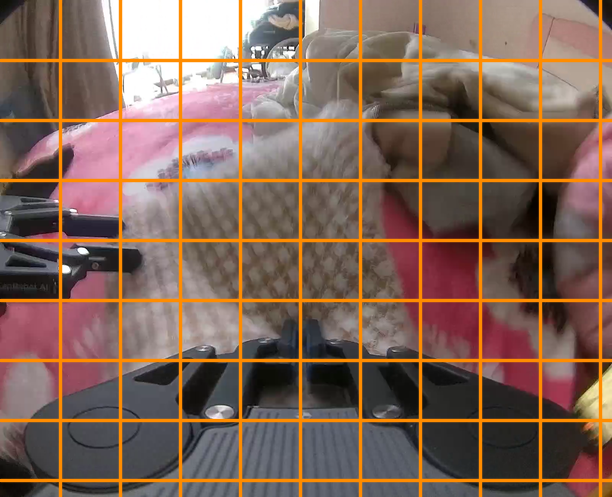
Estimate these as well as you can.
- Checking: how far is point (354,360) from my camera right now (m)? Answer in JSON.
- {"answer_m": 0.081}
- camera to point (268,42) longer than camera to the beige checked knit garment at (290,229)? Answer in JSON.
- {"answer": true}
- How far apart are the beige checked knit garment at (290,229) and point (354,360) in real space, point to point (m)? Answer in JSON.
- {"answer_m": 0.092}
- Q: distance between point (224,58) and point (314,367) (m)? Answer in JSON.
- {"answer_m": 3.063}
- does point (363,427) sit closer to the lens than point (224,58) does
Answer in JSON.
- {"answer": true}
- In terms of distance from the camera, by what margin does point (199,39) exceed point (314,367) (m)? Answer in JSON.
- {"answer_m": 1.890}
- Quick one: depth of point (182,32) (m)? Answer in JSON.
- {"answer_m": 1.868}
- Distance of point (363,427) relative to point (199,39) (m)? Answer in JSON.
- {"answer_m": 3.120}
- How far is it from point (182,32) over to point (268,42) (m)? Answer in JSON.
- {"answer_m": 1.253}
